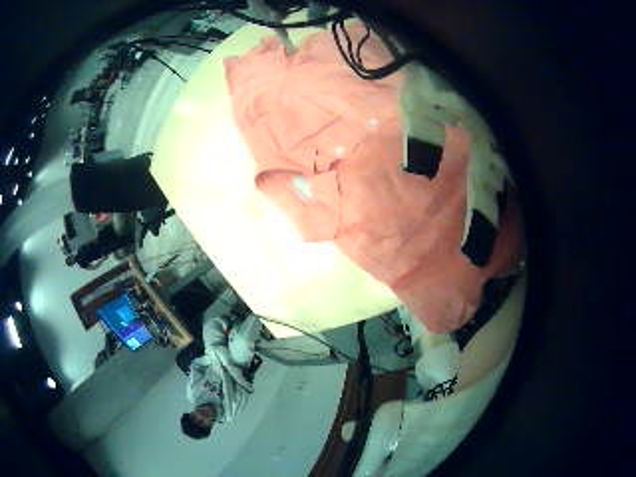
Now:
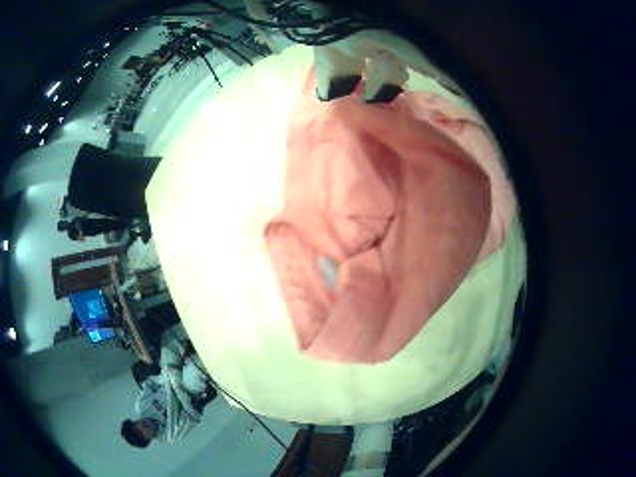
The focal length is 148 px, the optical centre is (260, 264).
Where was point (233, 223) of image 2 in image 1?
[242, 142]
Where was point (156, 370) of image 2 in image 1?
[200, 350]
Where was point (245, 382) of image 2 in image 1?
[288, 292]
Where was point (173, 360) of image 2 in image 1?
[218, 338]
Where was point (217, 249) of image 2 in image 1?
[234, 168]
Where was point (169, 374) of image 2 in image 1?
[217, 353]
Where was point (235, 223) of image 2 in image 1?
[244, 142]
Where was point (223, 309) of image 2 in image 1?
[251, 217]
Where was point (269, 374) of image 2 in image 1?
[307, 264]
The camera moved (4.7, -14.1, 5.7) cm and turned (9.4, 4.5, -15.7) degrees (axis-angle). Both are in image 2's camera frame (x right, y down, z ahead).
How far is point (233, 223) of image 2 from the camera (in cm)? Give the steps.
Same point in image 1: (242, 142)
Lens distortion: too large to triangulate
Depth by eye ≈ 22.3 cm
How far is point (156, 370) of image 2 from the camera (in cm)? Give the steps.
Same point in image 1: (200, 350)
Lens distortion: too large to triangulate
Depth by eye ≈ 104.3 cm
